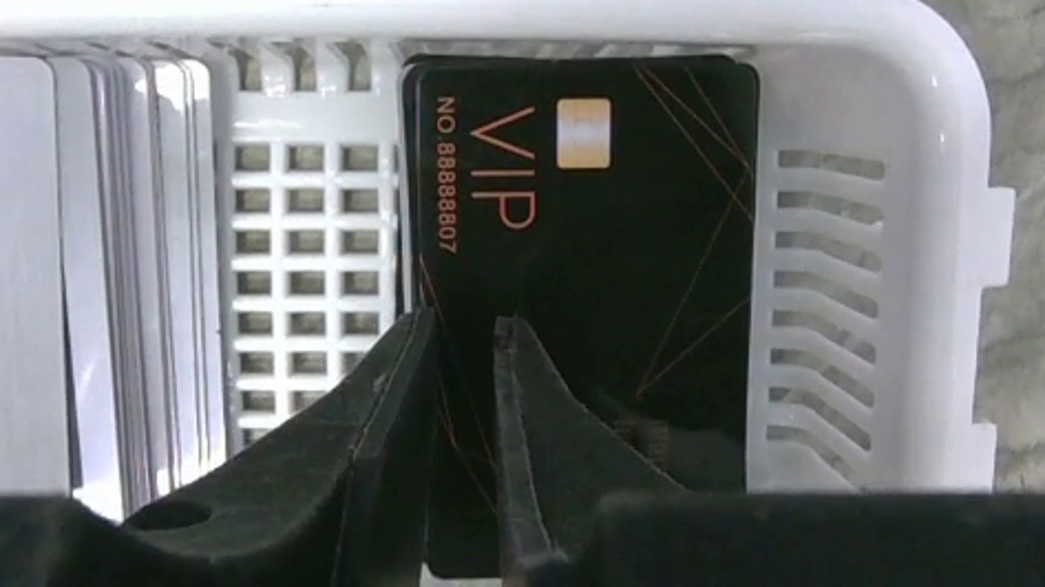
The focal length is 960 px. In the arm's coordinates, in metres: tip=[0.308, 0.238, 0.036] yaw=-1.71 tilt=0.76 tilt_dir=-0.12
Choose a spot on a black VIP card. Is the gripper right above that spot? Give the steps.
Black VIP card: pixel (626, 265)
Where the gripper would land: (459, 336)
Gap right in the image ≈ 0.025 m
Gap up in the image ≈ 0.013 m
Image right, in the arm's axes = (cos(yaw), sin(yaw)) = (cos(-1.71), sin(-1.71)) = (-0.139, -0.990)
Image up, in the arm's axes = (-sin(yaw), cos(yaw)) = (0.990, -0.139)
Move = gap right · image right + gap up · image up = 0.025 · (-0.139, -0.990) + 0.013 · (0.990, -0.139) = (0.009, -0.027) m
Goal = tip + move = (0.308, 0.238) + (0.009, -0.027) = (0.317, 0.211) m
Length of the move = √(0.009² + (-0.027)²) = 0.028 m
Lined up (within 0.02 m)? 0.028 ≥ 0.02, so no
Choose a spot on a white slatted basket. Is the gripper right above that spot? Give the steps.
White slatted basket: pixel (913, 23)
Where the gripper would land: (459, 336)
Gap right in the image ≈ 0.062 m
Gap up in the image ≈ 0.047 m
Image right, in the arm's axes = (cos(yaw), sin(yaw)) = (cos(-1.71), sin(-1.71)) = (-0.139, -0.990)
Image up, in the arm's axes = (-sin(yaw), cos(yaw)) = (0.990, -0.139)
Move = gap right · image right + gap up · image up = 0.062 · (-0.139, -0.990) + 0.047 · (0.990, -0.139) = (0.038, -0.068) m
Goal = tip + move = (0.308, 0.238) + (0.038, -0.068) = (0.346, 0.170) m
Length of the move = √(0.038² + (-0.068)²) = 0.078 m
Lined up (within 0.02 m)? 0.078 ≥ 0.02, so no
